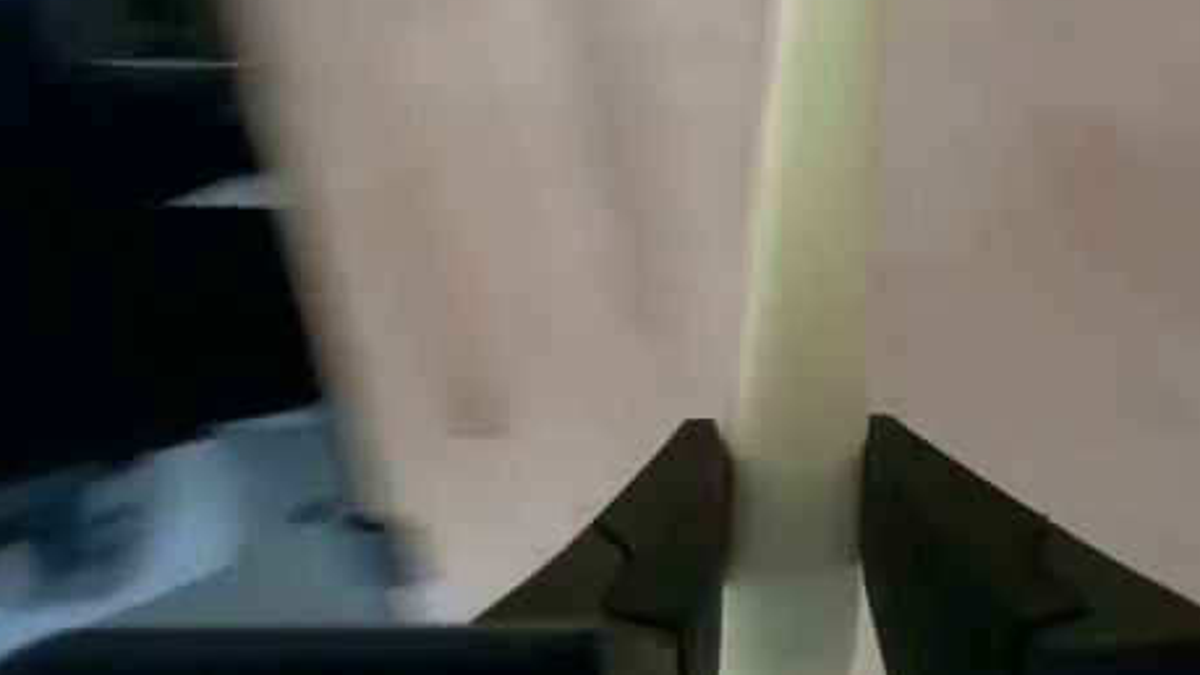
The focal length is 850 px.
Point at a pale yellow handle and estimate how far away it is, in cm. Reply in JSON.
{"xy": [798, 404], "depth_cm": 9.4}
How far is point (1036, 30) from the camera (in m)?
0.156
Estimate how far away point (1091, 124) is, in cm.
15.4
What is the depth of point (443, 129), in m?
0.266
